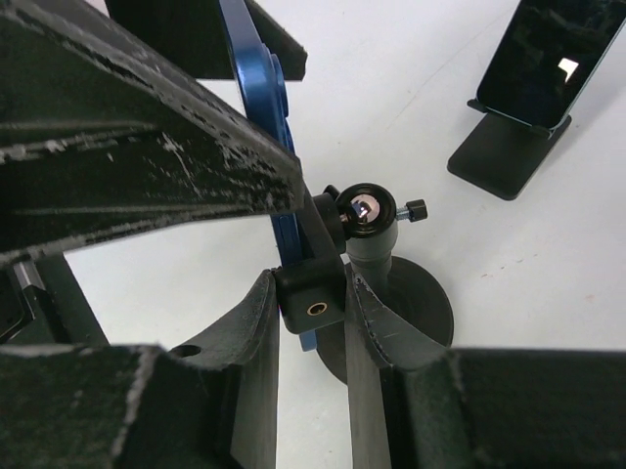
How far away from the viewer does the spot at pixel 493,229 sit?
33.3 centimeters
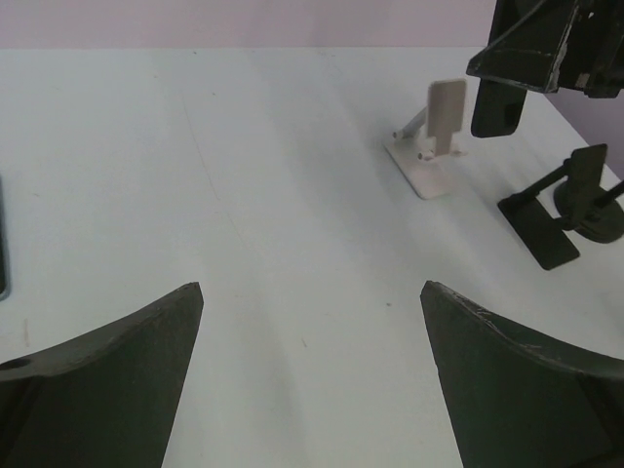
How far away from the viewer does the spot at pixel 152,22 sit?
51.1 centimeters
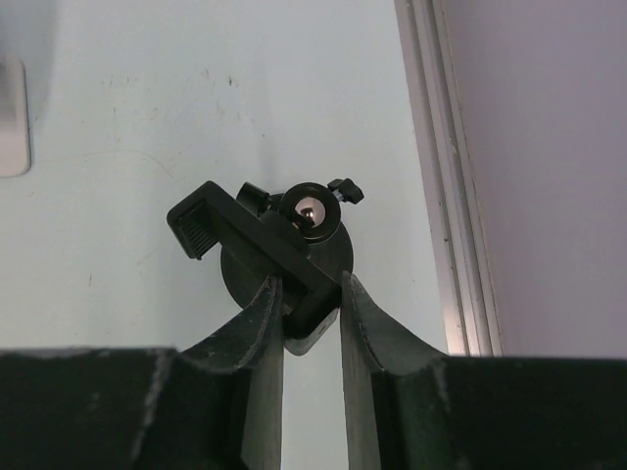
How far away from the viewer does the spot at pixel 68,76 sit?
34.1 centimeters
